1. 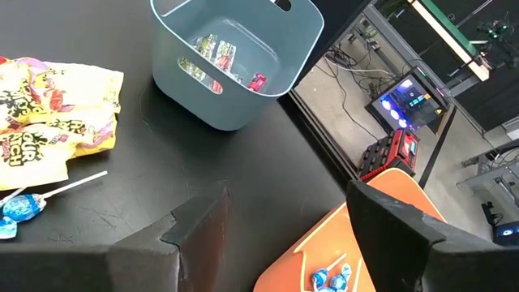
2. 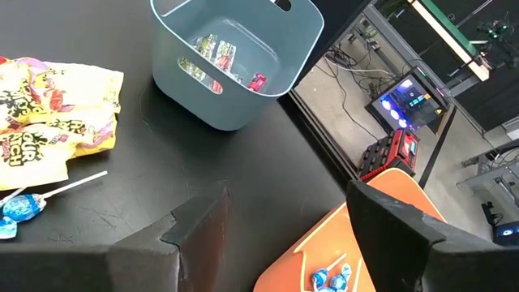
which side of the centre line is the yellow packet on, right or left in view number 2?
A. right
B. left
B
